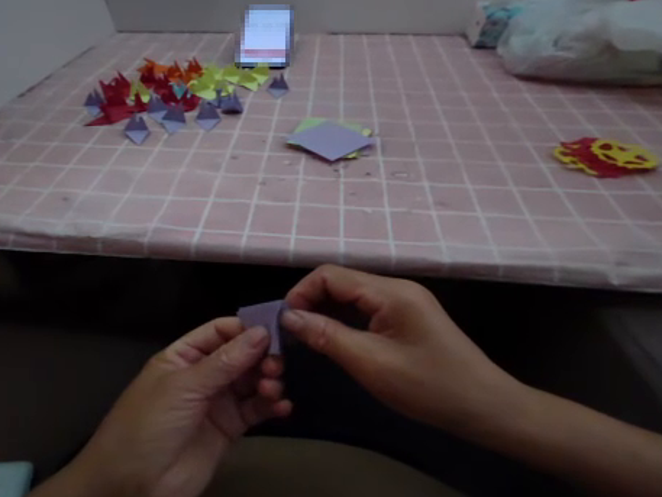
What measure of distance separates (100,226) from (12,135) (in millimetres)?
246

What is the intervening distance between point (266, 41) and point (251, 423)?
641mm

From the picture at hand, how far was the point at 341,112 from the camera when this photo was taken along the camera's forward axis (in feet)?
1.758

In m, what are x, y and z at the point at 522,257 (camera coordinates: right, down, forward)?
(0.145, 0.006, 0.382)

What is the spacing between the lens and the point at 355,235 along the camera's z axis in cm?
38.5

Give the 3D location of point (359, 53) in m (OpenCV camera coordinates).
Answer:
(0.047, -0.409, 0.676)

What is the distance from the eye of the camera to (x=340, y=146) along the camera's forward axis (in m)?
0.465

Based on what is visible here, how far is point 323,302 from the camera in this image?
256 millimetres

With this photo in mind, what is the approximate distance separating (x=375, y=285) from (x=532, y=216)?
0.244 metres

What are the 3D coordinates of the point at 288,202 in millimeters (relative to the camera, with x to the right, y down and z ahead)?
(-40, -56, 406)

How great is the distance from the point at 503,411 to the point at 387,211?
230 millimetres

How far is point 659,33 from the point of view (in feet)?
1.685

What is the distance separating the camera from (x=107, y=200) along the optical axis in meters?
0.391

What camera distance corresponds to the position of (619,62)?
0.596 m

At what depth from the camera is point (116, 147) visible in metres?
0.452

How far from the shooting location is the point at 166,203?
1.287 feet

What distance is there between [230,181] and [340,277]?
230 millimetres
